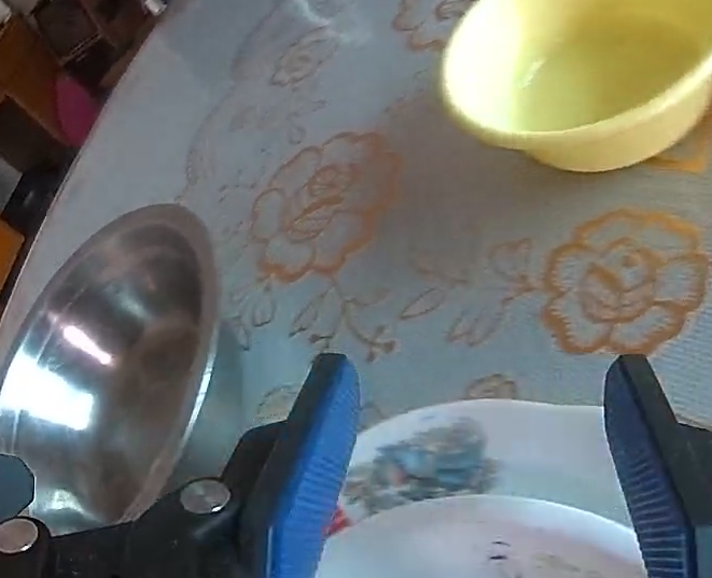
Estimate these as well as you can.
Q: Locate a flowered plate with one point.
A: column 426, row 449
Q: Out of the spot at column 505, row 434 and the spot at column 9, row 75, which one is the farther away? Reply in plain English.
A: The spot at column 9, row 75 is the farther one.
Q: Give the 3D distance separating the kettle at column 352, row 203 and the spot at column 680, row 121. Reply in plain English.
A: The camera can't see the kettle from here.
